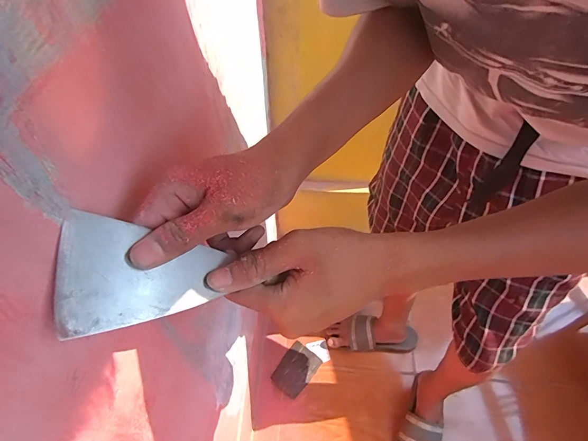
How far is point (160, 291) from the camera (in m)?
0.22
